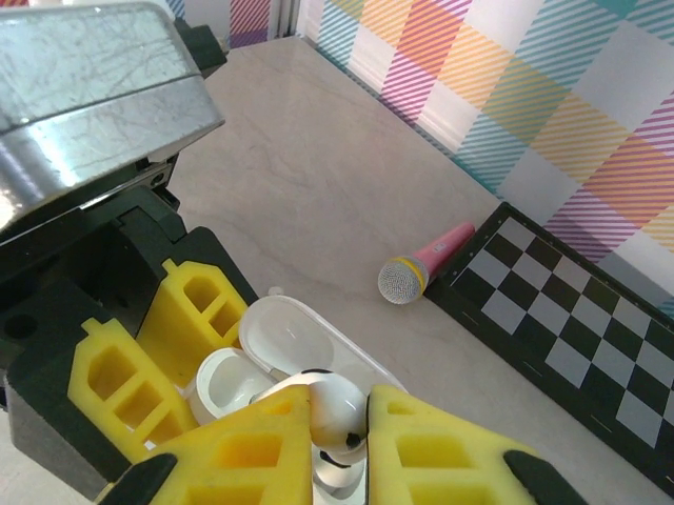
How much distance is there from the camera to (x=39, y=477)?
0.31 m

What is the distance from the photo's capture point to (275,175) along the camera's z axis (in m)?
0.55

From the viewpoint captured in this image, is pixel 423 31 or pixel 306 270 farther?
pixel 423 31

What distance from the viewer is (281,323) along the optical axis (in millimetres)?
121

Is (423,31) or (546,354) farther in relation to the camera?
(423,31)

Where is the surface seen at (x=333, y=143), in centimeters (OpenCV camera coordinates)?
(0.2, -16.4, 61.5)

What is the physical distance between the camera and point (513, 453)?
0.06 m

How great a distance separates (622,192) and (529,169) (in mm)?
120

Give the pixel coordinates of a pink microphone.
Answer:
(420,266)

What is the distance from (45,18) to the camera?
0.182 ft

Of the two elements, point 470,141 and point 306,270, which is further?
point 470,141

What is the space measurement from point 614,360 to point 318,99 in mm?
542

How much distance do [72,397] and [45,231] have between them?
0.04 metres

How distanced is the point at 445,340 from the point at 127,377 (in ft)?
1.30

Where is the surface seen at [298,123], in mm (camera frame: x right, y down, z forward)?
(-51, -197, 624)

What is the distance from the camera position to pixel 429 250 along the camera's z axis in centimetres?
48.3

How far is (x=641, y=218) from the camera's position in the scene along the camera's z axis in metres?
0.51

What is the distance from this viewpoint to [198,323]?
122 mm
